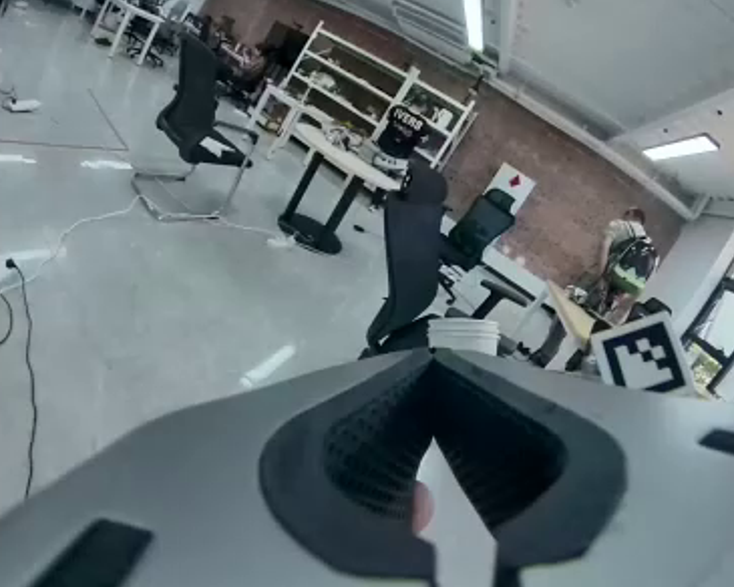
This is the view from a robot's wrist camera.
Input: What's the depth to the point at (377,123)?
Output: Approx. 417.6 cm
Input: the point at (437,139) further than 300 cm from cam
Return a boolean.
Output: True
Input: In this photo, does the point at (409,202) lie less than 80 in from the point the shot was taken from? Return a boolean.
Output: True
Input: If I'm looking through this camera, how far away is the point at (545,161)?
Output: Approx. 392.9 cm
